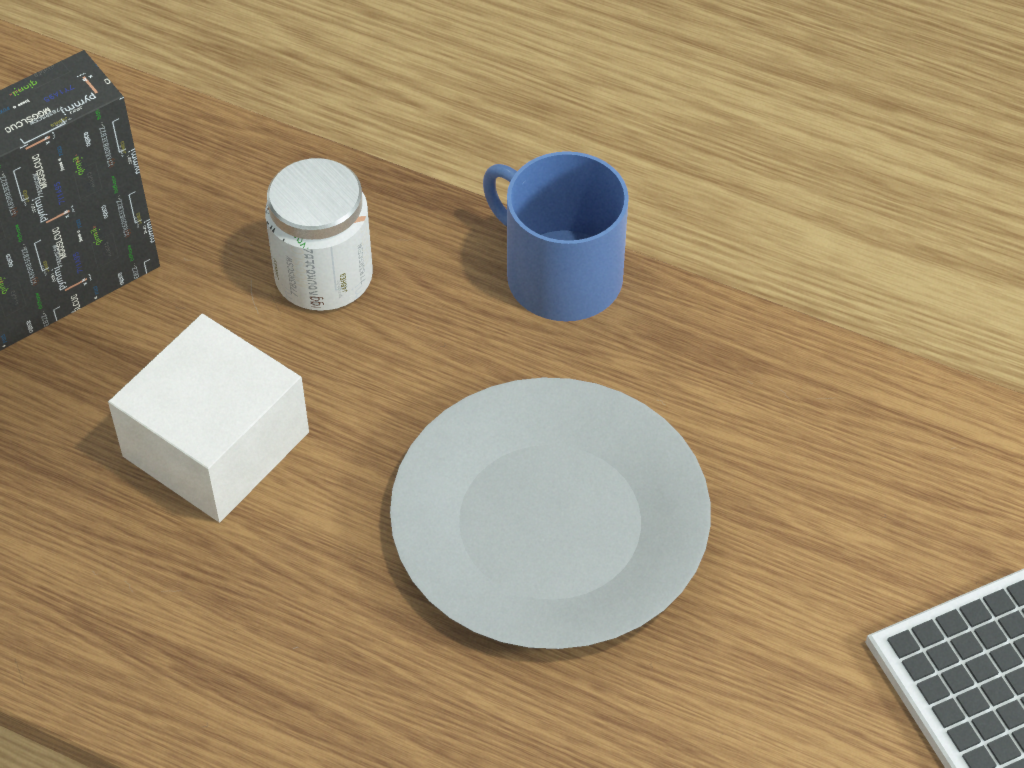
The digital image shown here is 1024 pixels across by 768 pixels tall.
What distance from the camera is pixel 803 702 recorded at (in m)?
1.411

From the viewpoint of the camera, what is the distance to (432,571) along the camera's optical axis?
1.452 metres

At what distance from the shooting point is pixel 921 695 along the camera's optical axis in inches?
55.06

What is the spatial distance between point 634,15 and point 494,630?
1688mm

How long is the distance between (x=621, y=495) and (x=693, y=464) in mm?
56

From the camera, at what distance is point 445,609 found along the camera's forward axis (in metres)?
1.428

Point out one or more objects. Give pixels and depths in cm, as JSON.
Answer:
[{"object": "mug", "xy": [568, 213], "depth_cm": 163.1}, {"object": "box", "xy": [210, 416], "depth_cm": 146.3}]

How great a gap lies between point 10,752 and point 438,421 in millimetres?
987

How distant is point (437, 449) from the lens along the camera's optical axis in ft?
4.960

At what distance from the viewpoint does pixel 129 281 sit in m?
1.620

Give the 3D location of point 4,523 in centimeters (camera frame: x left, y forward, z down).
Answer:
(36.1, 149.4, 9.9)

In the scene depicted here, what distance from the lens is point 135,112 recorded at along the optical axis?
1727 mm

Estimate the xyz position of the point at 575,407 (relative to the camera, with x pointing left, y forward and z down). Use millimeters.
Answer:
(-46, 1535, 17)

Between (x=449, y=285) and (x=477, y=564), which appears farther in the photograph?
(x=449, y=285)

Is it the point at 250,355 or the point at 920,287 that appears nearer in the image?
the point at 250,355

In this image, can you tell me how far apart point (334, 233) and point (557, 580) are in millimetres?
304

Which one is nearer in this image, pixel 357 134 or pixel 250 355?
pixel 250 355

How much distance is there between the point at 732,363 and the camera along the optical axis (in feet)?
5.173
